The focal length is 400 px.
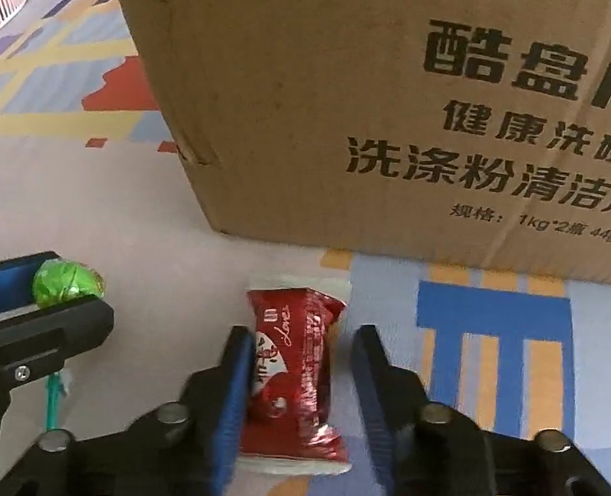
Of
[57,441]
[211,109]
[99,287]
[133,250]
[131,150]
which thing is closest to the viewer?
[57,441]

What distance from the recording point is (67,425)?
4.62 inches

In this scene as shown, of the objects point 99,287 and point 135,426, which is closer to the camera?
point 135,426

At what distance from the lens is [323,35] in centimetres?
7.0

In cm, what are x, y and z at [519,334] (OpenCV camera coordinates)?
(7.5, 3.1, 12.5)

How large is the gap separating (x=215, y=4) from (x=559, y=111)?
75mm

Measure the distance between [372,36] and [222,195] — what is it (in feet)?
0.246

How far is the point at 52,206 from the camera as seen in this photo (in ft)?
0.568

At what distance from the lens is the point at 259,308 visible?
4.58 inches

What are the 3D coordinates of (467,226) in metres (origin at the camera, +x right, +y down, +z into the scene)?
(0.049, -0.006, 0.115)

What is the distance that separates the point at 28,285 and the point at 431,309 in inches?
5.57

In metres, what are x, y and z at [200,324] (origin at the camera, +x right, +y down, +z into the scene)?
(-0.037, 0.027, 0.137)

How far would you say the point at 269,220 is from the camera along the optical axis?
5.30 inches

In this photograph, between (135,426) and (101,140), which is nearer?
(135,426)

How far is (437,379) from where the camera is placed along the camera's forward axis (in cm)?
12.0

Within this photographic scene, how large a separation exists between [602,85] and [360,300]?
101 mm

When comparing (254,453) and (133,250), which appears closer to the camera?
(254,453)

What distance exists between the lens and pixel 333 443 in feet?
0.339

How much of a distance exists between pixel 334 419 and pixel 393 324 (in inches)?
1.47

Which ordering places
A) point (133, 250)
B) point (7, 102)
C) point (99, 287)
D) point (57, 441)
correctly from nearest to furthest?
point (57, 441)
point (99, 287)
point (133, 250)
point (7, 102)

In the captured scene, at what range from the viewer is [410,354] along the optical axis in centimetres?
12.6

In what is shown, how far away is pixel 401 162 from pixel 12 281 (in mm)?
130

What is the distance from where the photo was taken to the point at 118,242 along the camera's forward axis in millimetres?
158
